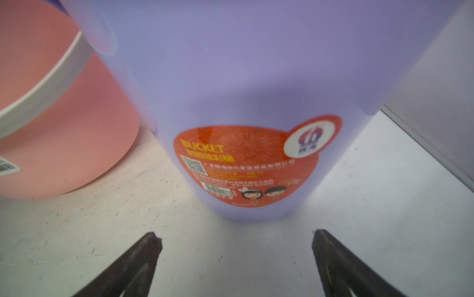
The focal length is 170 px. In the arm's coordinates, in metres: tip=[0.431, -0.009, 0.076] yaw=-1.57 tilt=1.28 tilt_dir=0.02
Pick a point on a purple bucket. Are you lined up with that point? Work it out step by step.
Purple bucket: at (256, 76)
Spot straight below the gripper: (240, 269)
Error right in the picture ≈ 0.011 m
Error up in the picture ≈ 0.015 m
Picture right, in the arm's axes = (cos(yaw), sin(yaw)) = (cos(-1.57), sin(-1.57)) = (0.001, -1.000)
Picture up, in the arm's axes = (-sin(yaw), cos(yaw)) = (1.000, 0.001)
Move = error right × picture right + error up × picture up = 0.011 × (0.001, -1.000) + 0.015 × (1.000, 0.001) = (0.015, -0.011) m
New position = tip + move = (0.431, -0.009) + (0.015, -0.011) = (0.446, -0.020) m
Distance to move = √(0.015² + (-0.011)²) = 0.019 m
Lined up (within 0.02 m)? 0.019 < 0.02, so yes
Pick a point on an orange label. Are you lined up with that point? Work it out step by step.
Orange label: at (246, 164)
Spot straight below the gripper: (240, 269)
Error right in the picture ≈ 0.008 m
Error up in the picture ≈ 0.017 m
Picture right, in the arm's axes = (cos(yaw), sin(yaw)) = (cos(-1.57), sin(-1.57)) = (0.001, -1.000)
Picture up, in the arm's axes = (-sin(yaw), cos(yaw)) = (1.000, 0.001)
Move = error right × picture right + error up × picture up = 0.008 × (0.001, -1.000) + 0.017 × (1.000, 0.001) = (0.017, -0.008) m
New position = tip + move = (0.431, -0.009) + (0.017, -0.008) = (0.448, -0.017) m
Distance to move = √(0.017² + (-0.008)²) = 0.019 m
Lined up (within 0.02 m)? 0.019 < 0.02, so yes
